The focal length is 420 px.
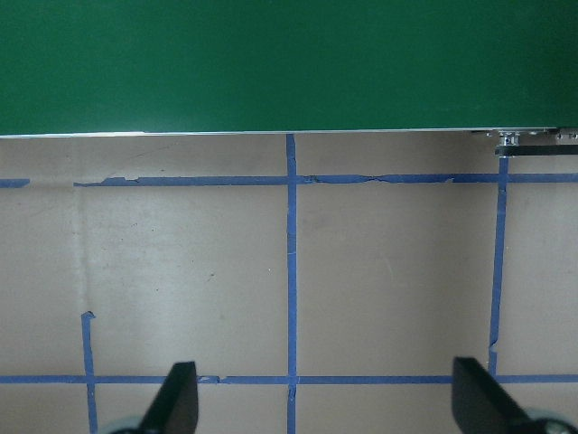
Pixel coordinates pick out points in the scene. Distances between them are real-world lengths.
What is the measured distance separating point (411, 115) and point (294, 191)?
15.6 cm

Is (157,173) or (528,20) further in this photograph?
(157,173)

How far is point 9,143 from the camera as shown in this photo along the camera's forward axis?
480 mm

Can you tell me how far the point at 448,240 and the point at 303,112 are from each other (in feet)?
0.762

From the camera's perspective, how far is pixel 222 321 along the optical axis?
19.85 inches

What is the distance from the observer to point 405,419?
1.695 feet

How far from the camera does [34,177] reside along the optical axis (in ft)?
1.591

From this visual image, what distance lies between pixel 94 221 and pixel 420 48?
0.401 m

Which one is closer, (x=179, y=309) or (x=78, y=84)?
(x=78, y=84)

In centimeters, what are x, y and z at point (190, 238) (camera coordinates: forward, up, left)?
(49.2, -2.6, 12.1)

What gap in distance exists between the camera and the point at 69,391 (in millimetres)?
518

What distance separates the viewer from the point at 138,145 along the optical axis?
1.571 feet

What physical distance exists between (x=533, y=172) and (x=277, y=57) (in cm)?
31.7

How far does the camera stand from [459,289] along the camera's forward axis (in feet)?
1.624

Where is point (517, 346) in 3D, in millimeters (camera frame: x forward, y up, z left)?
(503, -157, -272)

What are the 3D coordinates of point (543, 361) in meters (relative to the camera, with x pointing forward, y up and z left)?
(0.505, -0.176, -0.304)

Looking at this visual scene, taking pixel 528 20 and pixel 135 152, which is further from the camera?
pixel 135 152

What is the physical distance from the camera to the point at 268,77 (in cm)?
39.3

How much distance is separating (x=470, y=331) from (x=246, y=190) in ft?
1.040

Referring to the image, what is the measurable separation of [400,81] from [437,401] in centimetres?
38.2

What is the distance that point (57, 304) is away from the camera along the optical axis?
50.4 centimetres
